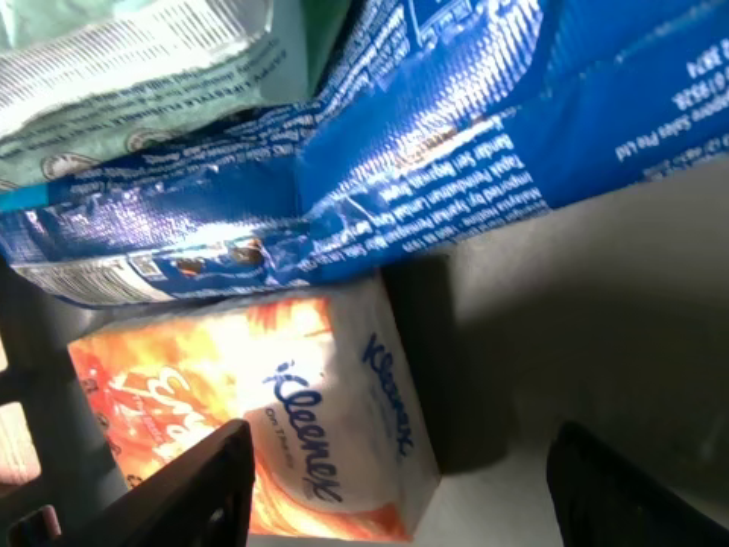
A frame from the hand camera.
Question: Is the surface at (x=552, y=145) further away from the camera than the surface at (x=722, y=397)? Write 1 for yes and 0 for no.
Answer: 0

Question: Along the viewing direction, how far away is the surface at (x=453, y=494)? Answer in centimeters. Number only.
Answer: 11.5

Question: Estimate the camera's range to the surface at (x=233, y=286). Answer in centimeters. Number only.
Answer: 9.8

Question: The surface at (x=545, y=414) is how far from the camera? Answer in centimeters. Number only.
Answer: 10.0

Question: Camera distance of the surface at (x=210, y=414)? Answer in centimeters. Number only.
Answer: 10.2

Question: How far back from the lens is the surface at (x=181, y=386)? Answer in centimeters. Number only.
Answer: 10.3

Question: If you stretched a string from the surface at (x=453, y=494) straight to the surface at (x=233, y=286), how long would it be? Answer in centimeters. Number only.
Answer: 7.0

